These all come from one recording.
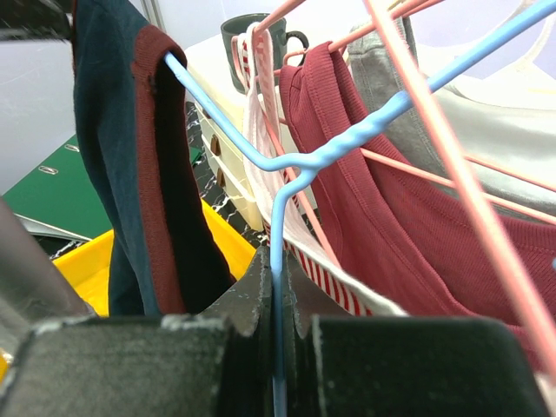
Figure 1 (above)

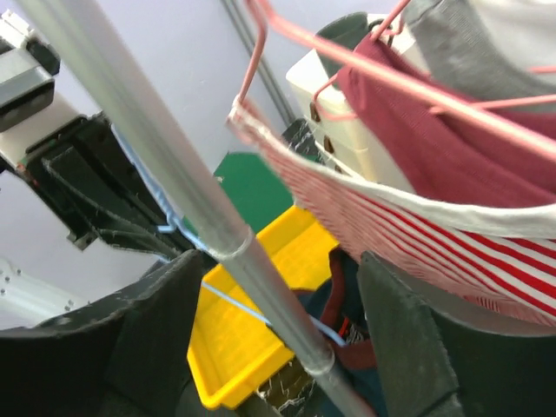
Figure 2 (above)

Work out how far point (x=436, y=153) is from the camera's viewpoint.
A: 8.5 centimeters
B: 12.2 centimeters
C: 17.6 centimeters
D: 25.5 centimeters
D: 25.5 centimeters
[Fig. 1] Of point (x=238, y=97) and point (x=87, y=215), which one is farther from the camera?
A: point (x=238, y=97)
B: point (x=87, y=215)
B: point (x=87, y=215)
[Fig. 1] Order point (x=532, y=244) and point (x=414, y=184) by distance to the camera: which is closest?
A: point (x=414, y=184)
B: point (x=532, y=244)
B: point (x=532, y=244)
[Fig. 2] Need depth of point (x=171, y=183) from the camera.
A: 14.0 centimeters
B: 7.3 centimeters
A: 14.0 centimeters
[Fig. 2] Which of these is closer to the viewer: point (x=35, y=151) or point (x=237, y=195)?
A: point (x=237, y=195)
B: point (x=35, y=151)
B: point (x=35, y=151)
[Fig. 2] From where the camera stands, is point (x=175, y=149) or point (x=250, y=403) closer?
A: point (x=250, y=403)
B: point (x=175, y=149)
B: point (x=175, y=149)
